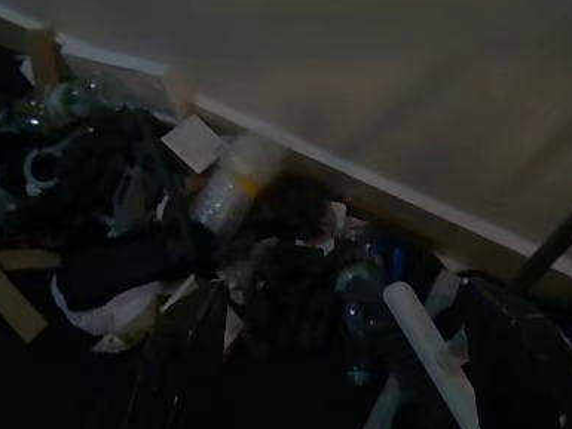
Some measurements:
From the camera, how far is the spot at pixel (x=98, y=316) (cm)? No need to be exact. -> 65 cm.
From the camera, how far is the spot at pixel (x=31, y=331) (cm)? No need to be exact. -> 67 cm.
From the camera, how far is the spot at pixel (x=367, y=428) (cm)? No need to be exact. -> 65 cm.
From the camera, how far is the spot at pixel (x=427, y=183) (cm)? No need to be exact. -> 66 cm.
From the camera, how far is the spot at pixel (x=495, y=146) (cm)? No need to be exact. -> 55 cm.
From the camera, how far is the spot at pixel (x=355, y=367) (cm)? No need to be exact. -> 66 cm.
